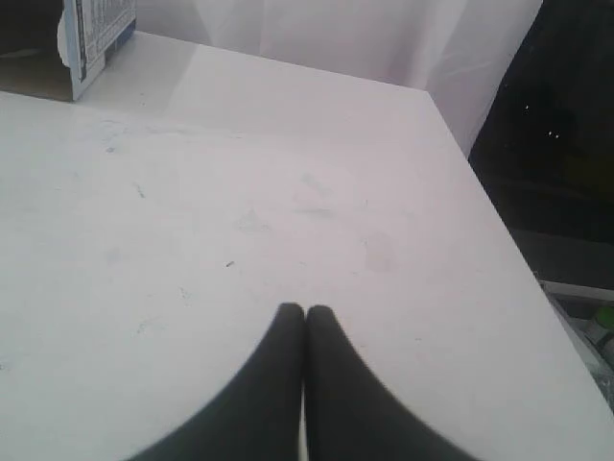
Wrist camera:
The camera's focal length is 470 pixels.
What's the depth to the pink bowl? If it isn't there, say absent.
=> absent
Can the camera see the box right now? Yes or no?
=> yes
